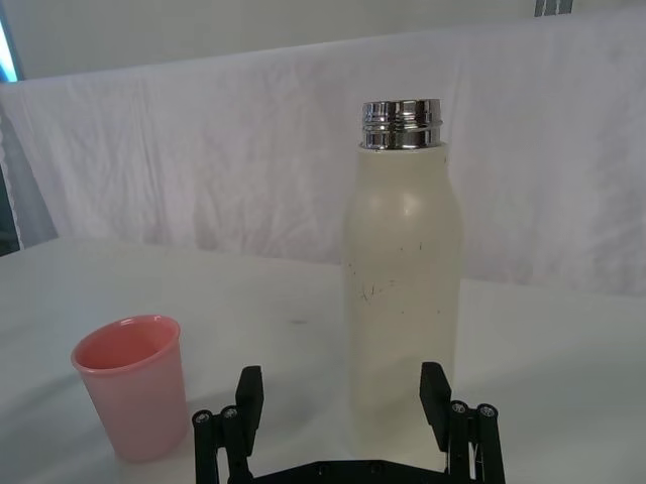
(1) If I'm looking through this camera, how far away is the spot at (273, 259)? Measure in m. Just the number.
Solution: 0.631
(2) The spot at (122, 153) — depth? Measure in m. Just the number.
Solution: 0.745
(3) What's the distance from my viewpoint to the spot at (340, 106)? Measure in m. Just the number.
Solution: 0.559
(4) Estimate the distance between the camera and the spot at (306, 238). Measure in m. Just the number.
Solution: 0.655
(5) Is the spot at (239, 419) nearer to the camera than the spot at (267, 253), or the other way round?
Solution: spot at (239, 419)
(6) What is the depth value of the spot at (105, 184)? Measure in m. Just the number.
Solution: 0.786
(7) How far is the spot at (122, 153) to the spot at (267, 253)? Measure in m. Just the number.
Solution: 0.343
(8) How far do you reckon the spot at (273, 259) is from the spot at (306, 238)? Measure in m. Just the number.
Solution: 0.066
